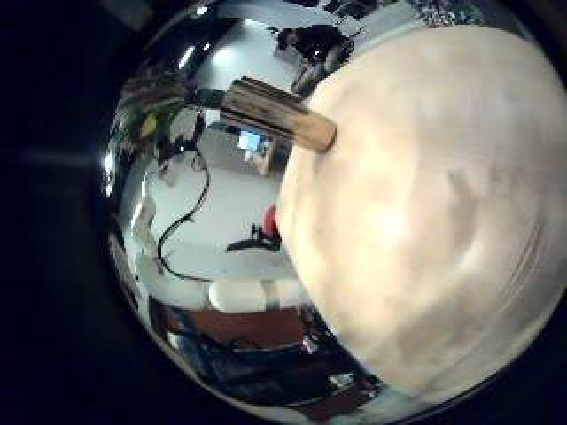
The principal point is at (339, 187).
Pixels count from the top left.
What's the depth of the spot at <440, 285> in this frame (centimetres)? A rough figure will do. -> 10 centimetres
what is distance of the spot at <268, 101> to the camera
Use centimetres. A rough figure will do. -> 24 centimetres
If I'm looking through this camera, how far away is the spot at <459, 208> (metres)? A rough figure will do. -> 0.11 metres
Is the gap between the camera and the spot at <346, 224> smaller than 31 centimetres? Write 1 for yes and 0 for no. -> 1
